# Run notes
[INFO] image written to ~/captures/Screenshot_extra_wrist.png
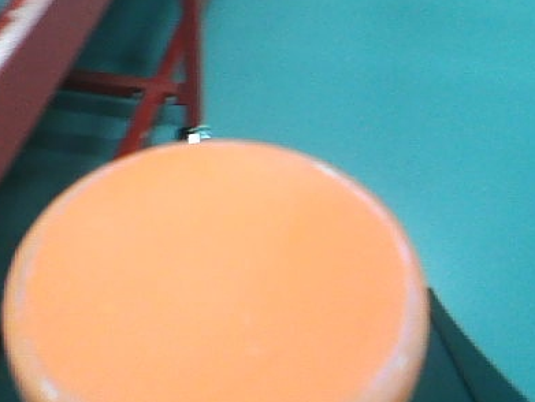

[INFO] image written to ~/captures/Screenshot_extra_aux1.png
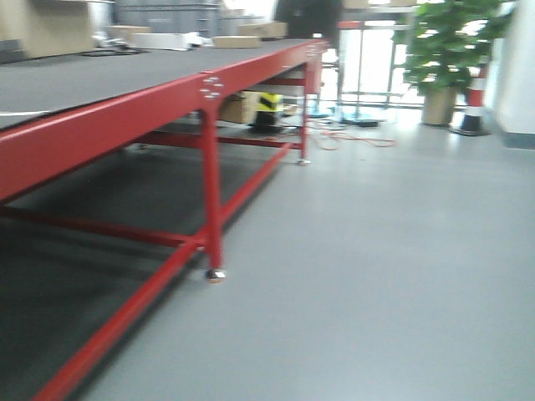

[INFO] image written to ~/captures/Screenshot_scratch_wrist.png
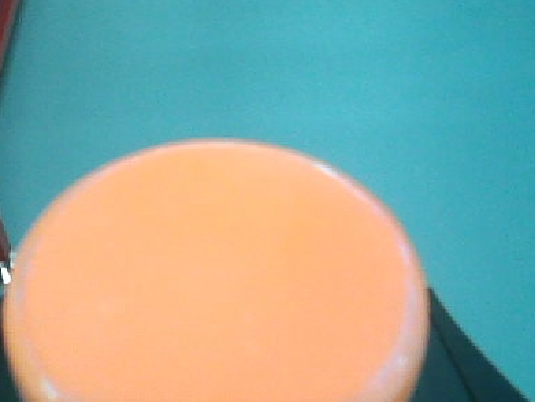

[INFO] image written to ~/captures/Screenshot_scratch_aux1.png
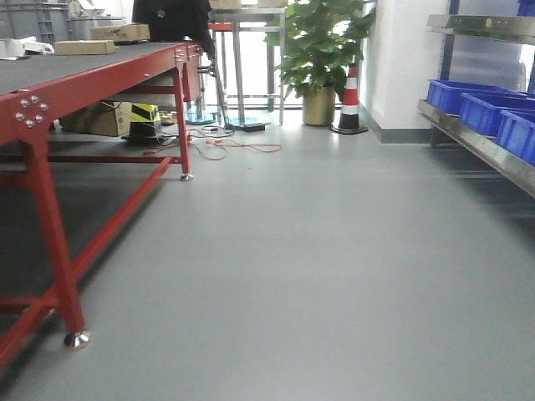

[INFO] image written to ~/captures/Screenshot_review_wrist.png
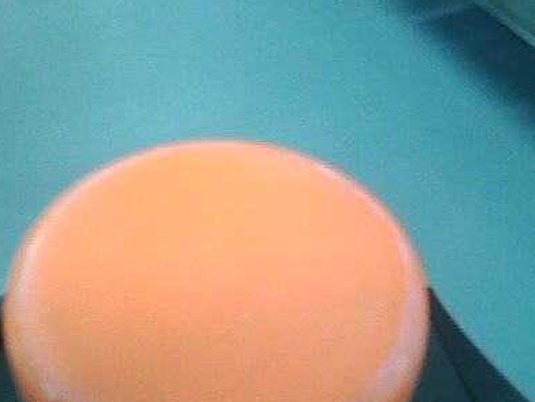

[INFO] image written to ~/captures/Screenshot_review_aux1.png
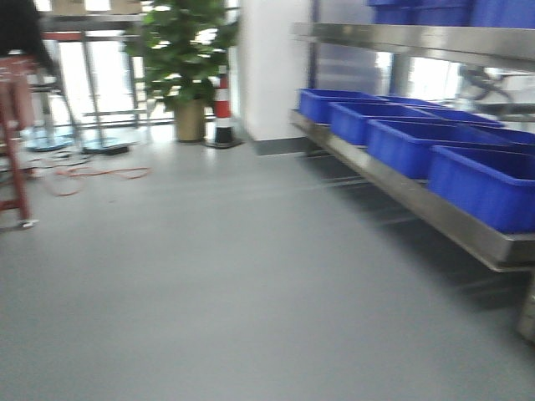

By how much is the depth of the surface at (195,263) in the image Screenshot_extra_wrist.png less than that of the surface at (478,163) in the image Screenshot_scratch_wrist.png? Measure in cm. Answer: 150.5
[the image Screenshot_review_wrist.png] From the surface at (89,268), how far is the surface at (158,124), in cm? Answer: 164.4
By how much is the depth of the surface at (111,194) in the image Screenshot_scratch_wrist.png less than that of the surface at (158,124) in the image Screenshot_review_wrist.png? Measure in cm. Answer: 159.8
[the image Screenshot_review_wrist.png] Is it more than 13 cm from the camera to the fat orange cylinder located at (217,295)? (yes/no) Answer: No
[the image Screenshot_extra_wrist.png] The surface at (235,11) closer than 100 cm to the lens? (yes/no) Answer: No
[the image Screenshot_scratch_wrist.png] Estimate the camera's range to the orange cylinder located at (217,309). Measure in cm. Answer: 8.2
